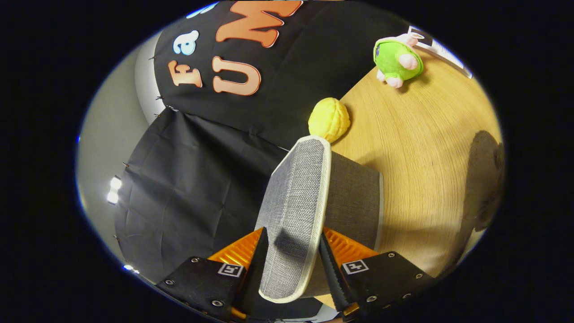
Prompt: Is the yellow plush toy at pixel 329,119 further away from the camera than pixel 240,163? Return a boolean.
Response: False

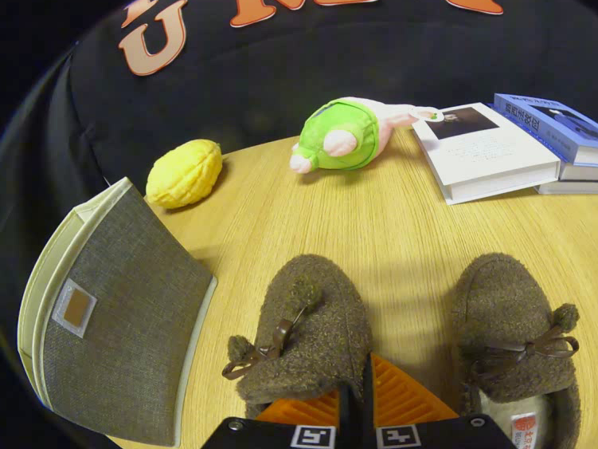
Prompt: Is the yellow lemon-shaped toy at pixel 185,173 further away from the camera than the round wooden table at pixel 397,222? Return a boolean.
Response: True

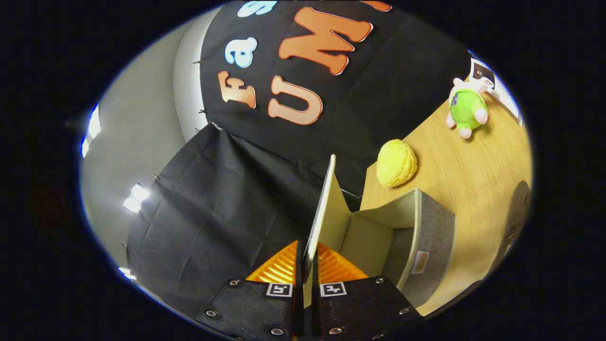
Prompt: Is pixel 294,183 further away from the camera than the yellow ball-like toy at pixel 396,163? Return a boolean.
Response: True

